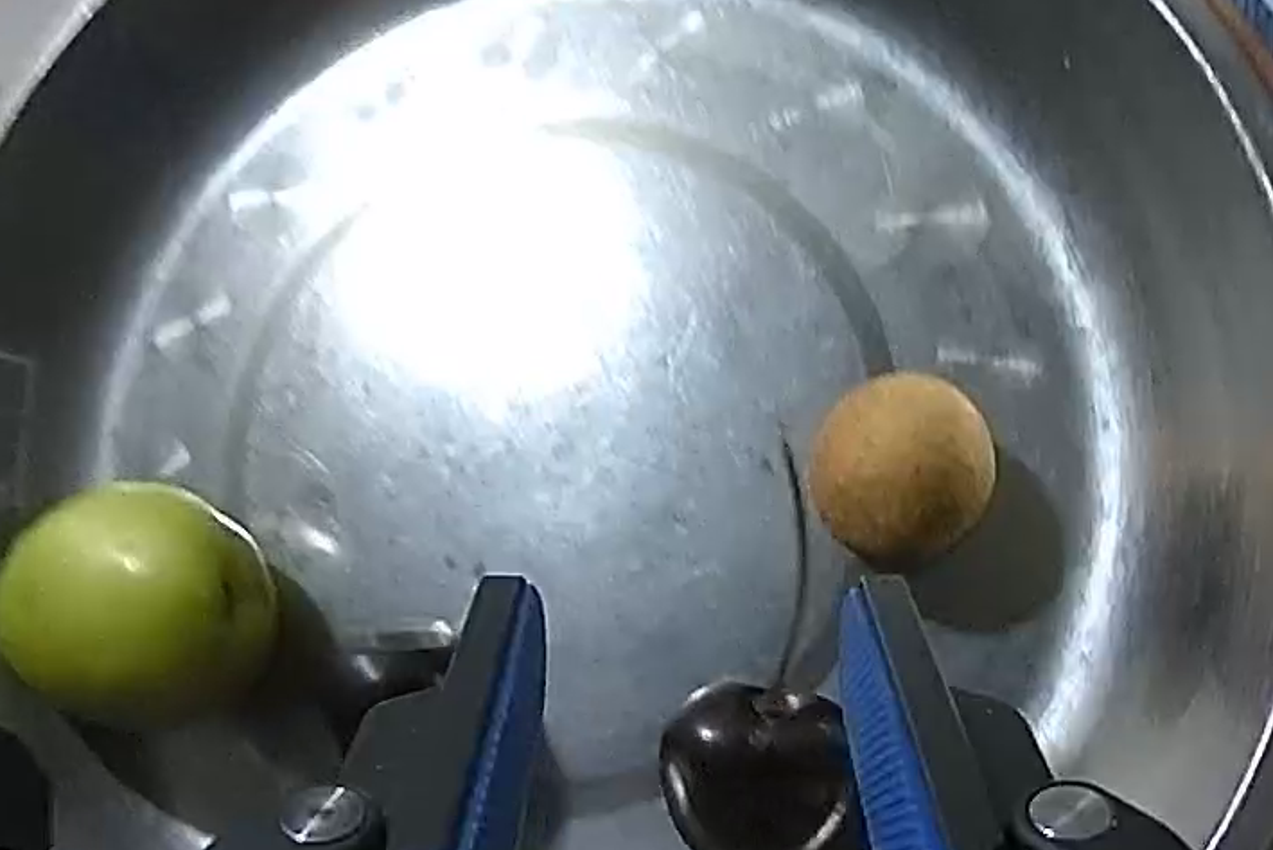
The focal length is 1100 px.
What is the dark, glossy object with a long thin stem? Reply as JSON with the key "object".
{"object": "cherry"}
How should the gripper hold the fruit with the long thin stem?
Gently, to avoid bruising it
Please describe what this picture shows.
A gripper with blue-lined fingers reaches into a shiny metal container holding a round green fruit, a round tan fruit and a dark cherry with a stem.
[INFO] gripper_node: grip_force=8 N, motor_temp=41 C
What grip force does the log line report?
8 N
